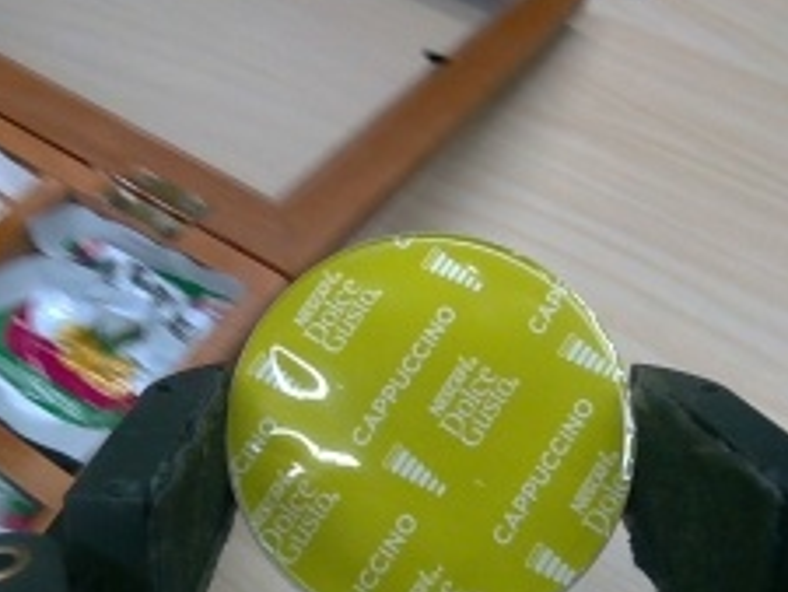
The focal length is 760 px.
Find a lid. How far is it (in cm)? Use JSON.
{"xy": [429, 429], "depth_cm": 8.8}
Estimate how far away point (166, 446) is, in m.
0.076
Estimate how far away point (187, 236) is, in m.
0.181
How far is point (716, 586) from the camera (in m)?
0.076
